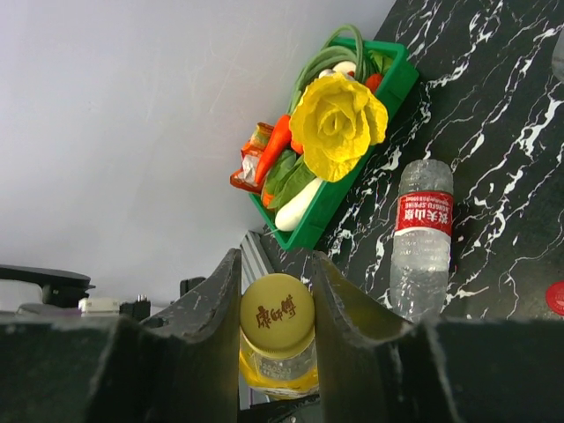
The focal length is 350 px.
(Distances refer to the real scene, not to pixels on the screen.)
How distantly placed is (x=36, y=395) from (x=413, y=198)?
419 mm

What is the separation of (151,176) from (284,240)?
322 mm

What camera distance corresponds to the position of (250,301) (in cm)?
12.3

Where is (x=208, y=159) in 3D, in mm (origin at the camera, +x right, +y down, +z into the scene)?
(-165, -120, 740)

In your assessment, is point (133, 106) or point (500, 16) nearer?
point (500, 16)

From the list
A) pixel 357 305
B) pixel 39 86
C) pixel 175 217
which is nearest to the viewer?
pixel 357 305

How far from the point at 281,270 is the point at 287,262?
0.025 meters

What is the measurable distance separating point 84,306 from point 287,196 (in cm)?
47.5

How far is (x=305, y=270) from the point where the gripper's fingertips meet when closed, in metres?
0.497

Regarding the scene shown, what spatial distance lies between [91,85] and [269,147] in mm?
333

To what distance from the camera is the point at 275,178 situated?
672 mm

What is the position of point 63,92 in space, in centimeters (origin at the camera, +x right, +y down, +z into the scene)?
(-38.7, -21.3, 59.4)

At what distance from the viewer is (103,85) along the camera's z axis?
23.95 inches

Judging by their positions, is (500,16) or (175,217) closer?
(500,16)

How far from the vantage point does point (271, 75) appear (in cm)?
69.2

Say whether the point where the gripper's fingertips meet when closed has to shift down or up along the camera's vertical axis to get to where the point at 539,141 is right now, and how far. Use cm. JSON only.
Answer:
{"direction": "up", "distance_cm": 9.9}

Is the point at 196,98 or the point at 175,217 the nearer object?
the point at 196,98

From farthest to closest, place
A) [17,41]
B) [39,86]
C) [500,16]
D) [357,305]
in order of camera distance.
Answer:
[39,86]
[17,41]
[500,16]
[357,305]

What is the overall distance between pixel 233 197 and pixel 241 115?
19.4 centimetres

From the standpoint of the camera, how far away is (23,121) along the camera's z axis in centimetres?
59.6

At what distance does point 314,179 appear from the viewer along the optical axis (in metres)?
0.611

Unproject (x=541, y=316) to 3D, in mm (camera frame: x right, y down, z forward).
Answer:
(242, 96, 322)

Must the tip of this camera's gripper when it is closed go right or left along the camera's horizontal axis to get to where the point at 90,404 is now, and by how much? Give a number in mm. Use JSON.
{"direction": "left", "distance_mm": 16}

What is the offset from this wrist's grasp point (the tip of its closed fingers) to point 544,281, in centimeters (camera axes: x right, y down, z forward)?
(25.1, 4.4, 17.9)

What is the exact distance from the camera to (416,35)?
0.573m

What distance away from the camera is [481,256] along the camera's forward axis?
384mm

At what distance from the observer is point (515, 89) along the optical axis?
407 millimetres
